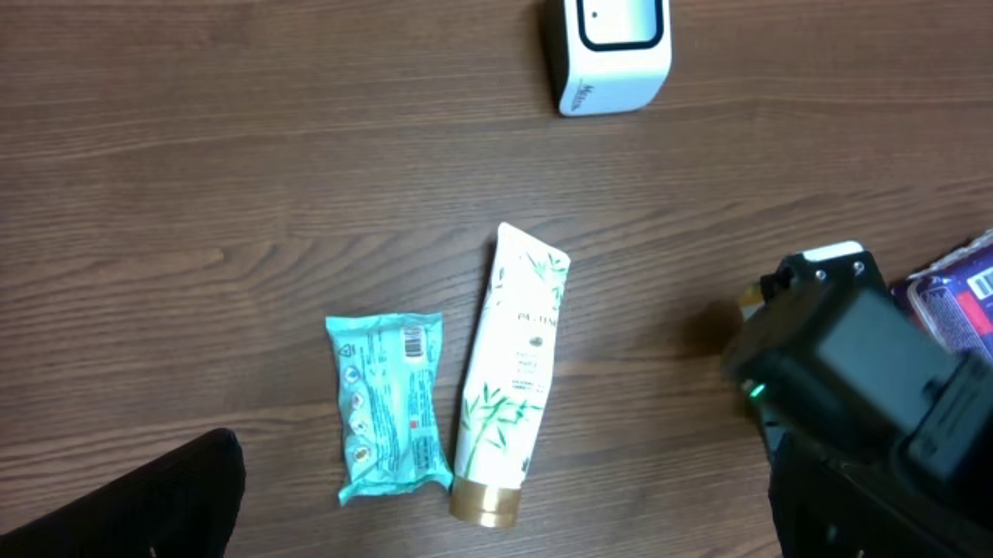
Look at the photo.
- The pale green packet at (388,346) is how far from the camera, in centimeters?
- 36 cm
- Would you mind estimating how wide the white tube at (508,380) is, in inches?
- 2 in
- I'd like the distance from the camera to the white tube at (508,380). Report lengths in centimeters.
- 36 cm
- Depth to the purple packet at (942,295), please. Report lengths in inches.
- 17 in
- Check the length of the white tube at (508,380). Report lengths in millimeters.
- 208 mm
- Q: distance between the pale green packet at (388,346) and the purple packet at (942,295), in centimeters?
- 46 cm
